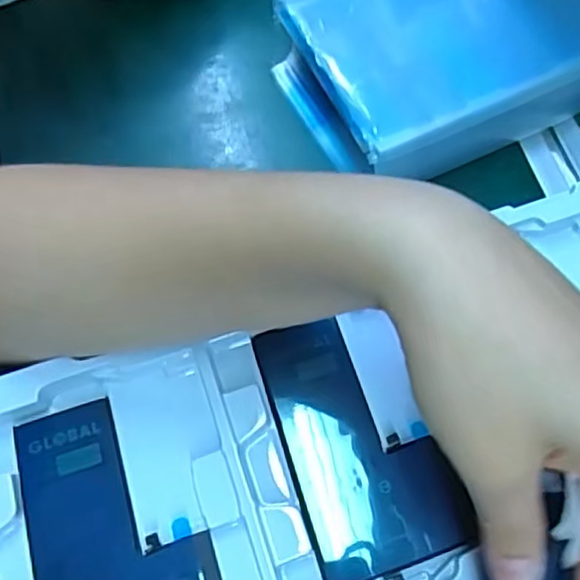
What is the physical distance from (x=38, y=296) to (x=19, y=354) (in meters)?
0.041

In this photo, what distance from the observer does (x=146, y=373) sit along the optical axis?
0.292 m

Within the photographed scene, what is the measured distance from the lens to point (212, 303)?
0.234 metres

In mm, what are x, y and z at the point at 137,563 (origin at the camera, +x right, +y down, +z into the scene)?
(-57, 104, 260)

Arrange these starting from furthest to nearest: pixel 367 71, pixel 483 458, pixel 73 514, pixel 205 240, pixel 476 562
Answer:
pixel 367 71 > pixel 73 514 > pixel 476 562 > pixel 205 240 > pixel 483 458

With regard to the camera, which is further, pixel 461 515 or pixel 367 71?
pixel 367 71

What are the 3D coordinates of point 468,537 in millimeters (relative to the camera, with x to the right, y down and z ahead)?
(70, 97, 253)

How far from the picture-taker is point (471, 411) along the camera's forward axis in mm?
178

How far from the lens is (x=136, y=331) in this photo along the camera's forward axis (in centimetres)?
26.4

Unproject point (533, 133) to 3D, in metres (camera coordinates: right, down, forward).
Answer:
(0.146, -0.094, 0.375)

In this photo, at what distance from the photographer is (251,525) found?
262 mm

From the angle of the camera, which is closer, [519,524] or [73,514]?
[519,524]

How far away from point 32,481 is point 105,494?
0.098 feet

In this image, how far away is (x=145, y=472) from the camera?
27.4 centimetres

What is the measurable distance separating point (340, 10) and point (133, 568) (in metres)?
0.306

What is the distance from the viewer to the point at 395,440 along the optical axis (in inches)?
10.70

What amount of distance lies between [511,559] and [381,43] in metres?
0.278

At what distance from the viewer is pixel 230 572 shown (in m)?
0.256

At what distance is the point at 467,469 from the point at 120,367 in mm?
160

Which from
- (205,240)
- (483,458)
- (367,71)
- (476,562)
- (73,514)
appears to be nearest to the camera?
(483,458)

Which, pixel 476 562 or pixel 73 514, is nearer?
pixel 476 562

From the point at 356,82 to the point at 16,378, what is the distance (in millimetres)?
223

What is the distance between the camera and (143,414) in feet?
0.944
